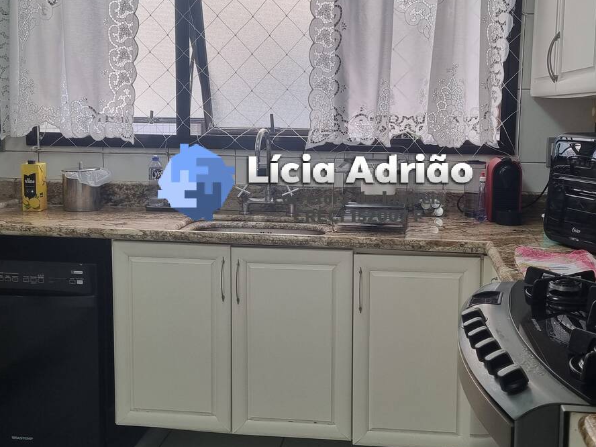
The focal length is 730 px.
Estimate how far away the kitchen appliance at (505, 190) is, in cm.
285.6
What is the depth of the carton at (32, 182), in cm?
311.9
